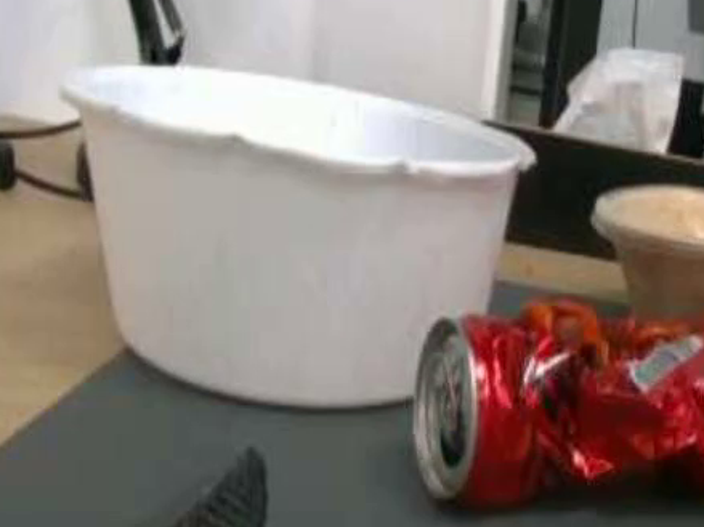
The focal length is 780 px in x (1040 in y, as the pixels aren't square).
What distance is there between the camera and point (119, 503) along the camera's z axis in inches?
10.91

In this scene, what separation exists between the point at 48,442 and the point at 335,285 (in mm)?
113

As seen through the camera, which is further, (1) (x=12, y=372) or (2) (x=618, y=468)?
(1) (x=12, y=372)

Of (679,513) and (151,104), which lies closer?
(679,513)

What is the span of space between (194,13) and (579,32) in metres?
0.414

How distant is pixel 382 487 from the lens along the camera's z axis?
0.964 feet

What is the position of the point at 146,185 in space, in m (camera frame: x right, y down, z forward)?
(-0.078, -0.022, 0.335)

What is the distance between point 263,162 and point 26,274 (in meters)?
0.221

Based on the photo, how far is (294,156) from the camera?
0.307 m

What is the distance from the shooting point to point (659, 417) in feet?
0.898

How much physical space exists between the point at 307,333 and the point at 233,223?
0.146ft

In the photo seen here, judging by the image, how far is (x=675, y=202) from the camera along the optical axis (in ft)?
1.736

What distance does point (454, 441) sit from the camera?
0.915 feet

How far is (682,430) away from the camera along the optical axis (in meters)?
0.275

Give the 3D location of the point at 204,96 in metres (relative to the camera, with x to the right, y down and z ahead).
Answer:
(-0.081, -0.071, 0.490)

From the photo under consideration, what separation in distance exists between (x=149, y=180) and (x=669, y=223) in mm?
351

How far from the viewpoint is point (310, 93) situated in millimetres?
515

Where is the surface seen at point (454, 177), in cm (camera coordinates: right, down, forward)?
(4.4, -2.7, 32.8)

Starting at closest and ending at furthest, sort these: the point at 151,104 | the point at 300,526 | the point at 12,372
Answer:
1. the point at 300,526
2. the point at 12,372
3. the point at 151,104

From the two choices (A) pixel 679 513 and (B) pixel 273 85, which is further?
(B) pixel 273 85

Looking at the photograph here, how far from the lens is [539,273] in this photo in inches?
23.66

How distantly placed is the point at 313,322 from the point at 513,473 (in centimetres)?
10.2

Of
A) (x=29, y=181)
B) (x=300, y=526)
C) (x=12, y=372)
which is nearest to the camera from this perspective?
(x=300, y=526)
